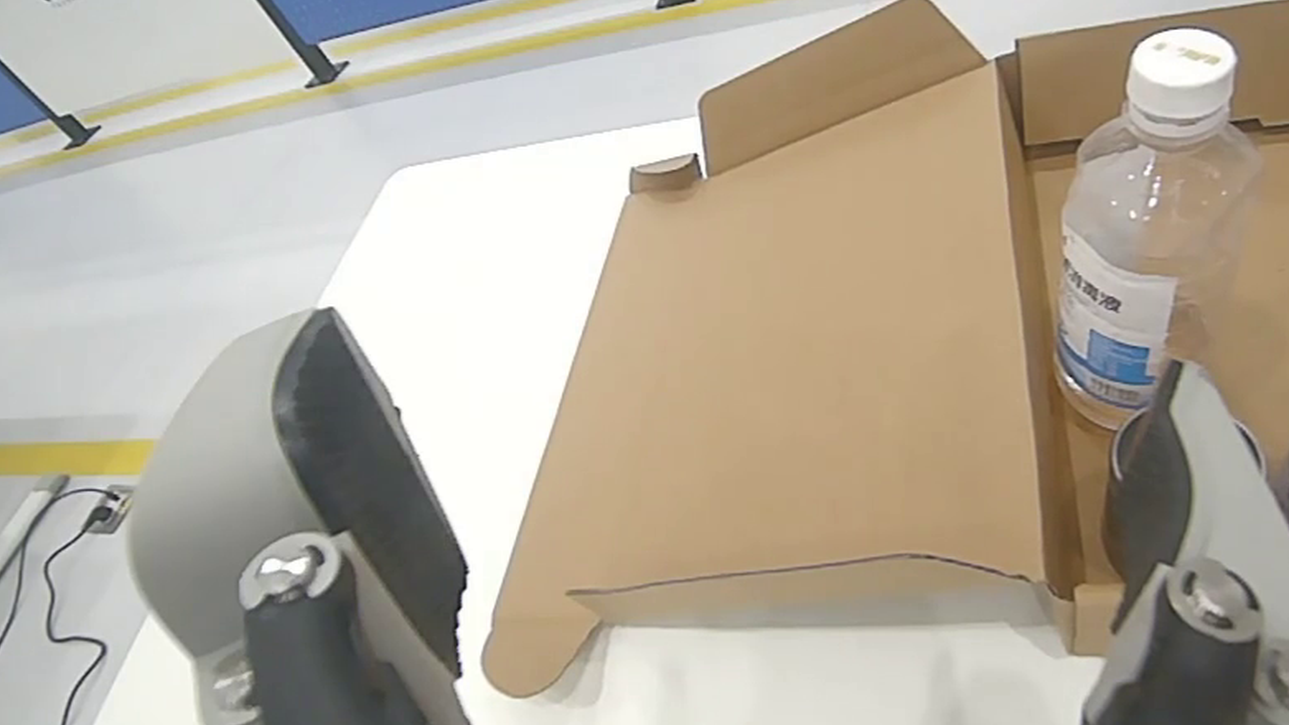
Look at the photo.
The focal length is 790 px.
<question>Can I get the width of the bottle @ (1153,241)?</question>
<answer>Probably around 0.057 m.</answer>
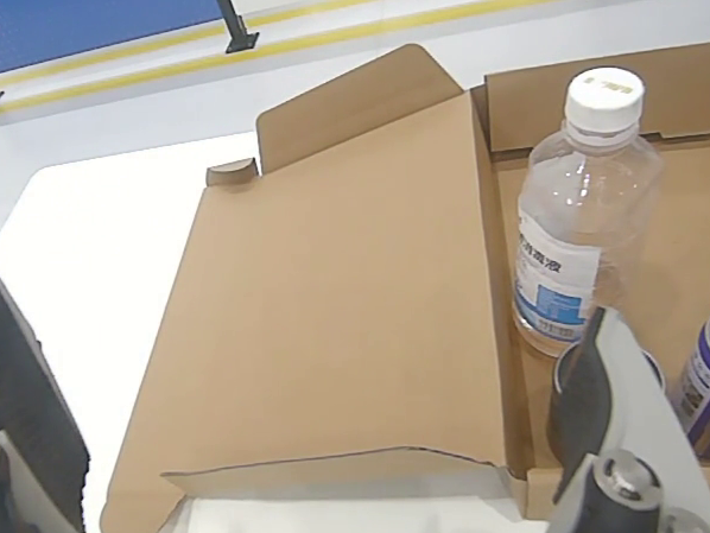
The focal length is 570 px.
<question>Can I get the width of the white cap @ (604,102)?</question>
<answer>Probably around 0.030 m.</answer>
